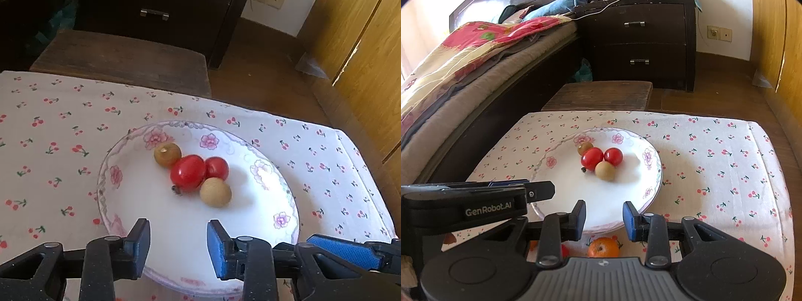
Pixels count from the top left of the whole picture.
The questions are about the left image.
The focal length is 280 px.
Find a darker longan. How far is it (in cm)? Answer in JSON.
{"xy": [167, 154], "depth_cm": 27.5}
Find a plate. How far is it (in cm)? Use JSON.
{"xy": [287, 197], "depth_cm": 26.6}
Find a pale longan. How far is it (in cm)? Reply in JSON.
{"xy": [215, 191], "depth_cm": 25.6}
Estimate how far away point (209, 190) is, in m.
0.26
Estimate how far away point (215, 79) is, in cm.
96.1
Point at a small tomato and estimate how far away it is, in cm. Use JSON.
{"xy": [216, 167], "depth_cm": 27.1}
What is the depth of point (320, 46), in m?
1.07
